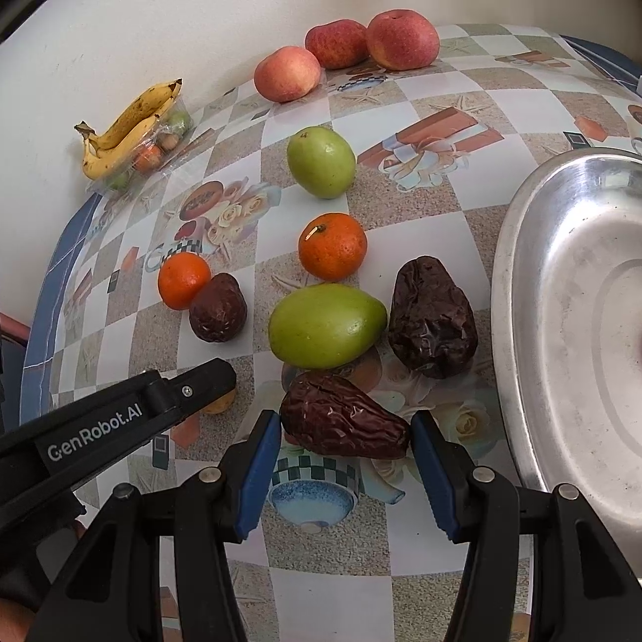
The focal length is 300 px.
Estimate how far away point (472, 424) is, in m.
0.123
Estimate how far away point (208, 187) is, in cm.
23.6
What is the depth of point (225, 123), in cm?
28.5
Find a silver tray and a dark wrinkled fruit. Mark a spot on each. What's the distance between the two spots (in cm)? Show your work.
Silver tray: pixel (595, 382), depth ≈ 10.6 cm
Dark wrinkled fruit: pixel (433, 337), depth ≈ 11.0 cm
Difference across the image ≈ 8.9 cm
Depth difference = 11.0 - 10.6 = 0.4 cm
Total distance = √(difference across the image² + depth difference²) = √(8.9² + 0.4²) = 8.9 cm
